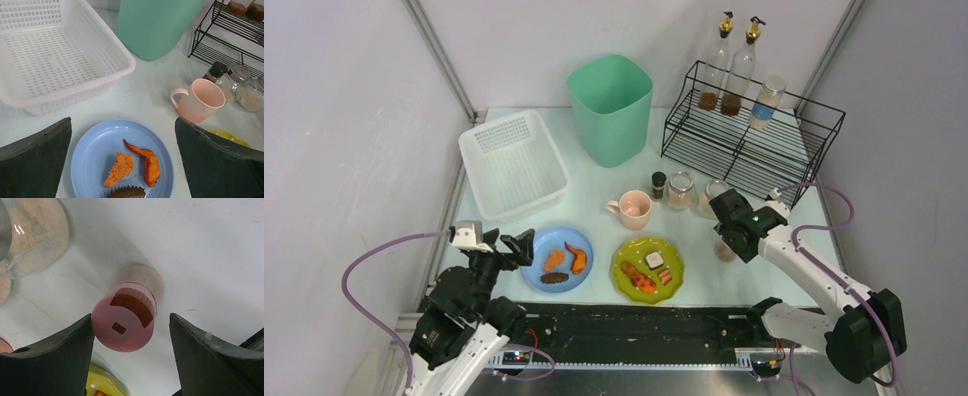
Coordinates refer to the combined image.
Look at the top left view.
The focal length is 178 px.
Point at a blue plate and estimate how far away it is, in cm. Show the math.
Position in the image: (91, 161)
Edges: (71, 158), (171, 158)
Size in pixels = 171 - 71 = 100 px
Actual size: about 19.6 cm
Distance from the camera = focal length * actual size / size in pixels = 178 * 19.6 / 100 = 34.9 cm
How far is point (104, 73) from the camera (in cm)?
46.0
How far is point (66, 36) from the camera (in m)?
0.531
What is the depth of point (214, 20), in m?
0.530
